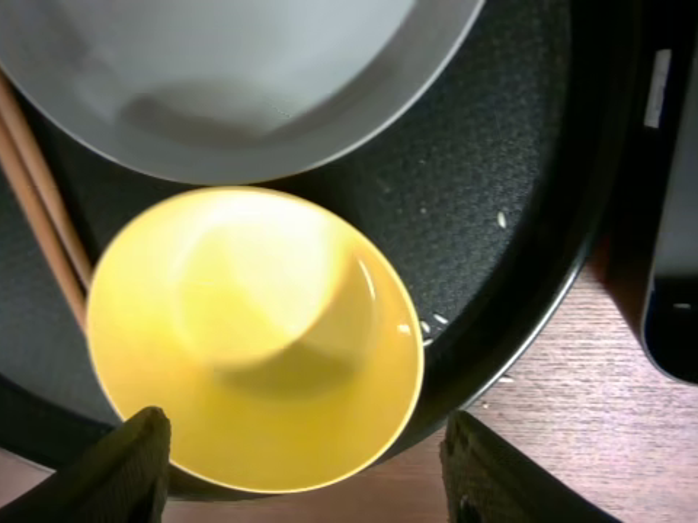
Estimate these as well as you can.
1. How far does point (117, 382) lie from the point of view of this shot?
About 173 mm
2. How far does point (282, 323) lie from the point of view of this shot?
About 205 mm
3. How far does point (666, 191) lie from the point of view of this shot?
About 148 mm
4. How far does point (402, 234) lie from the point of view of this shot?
About 193 mm
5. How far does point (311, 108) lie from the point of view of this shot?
About 177 mm
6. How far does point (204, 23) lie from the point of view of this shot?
About 169 mm
